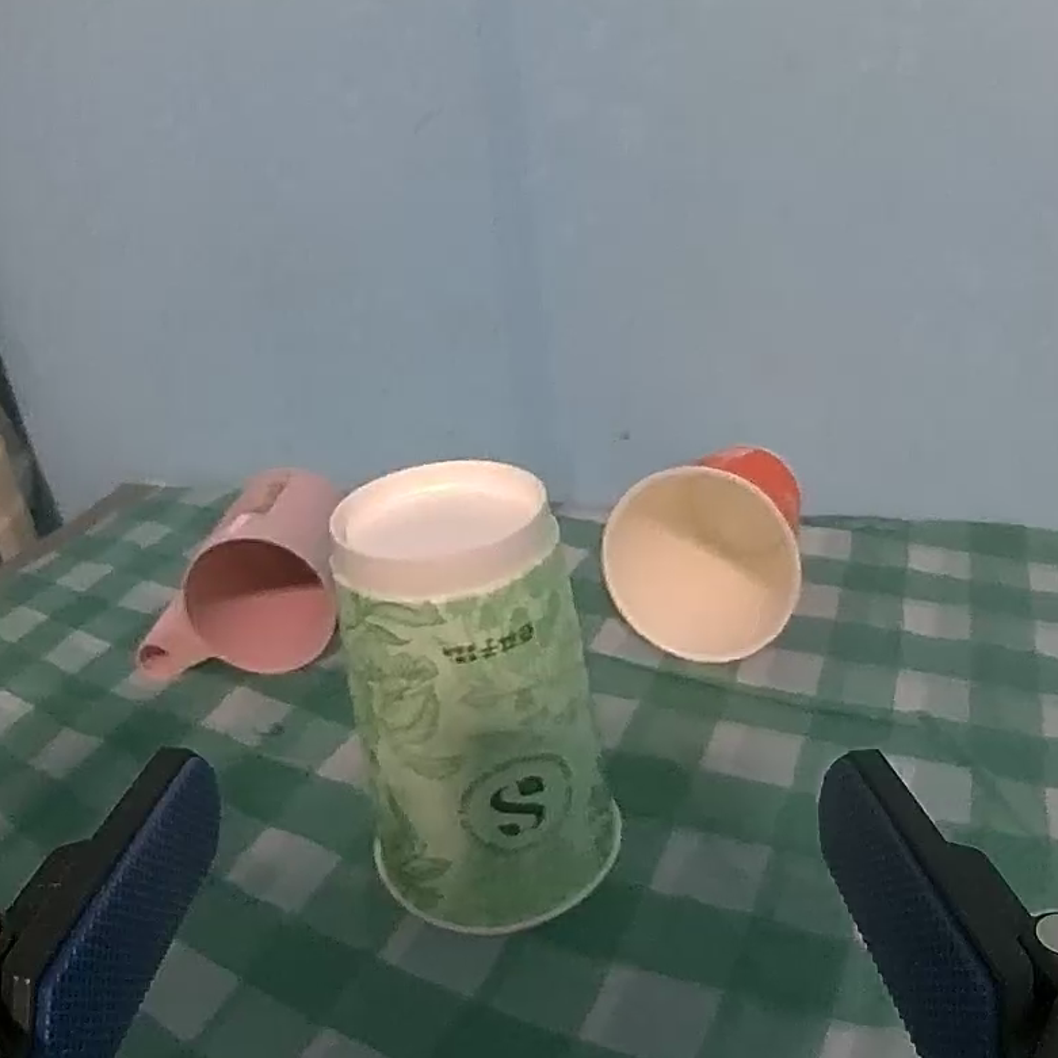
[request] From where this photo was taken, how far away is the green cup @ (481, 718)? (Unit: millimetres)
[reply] Roughly 214 mm
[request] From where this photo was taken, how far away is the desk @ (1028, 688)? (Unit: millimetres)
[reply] Roughly 313 mm
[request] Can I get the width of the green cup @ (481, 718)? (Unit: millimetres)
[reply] Roughly 67 mm
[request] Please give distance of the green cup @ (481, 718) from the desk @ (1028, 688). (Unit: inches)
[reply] Roughly 9.9 in
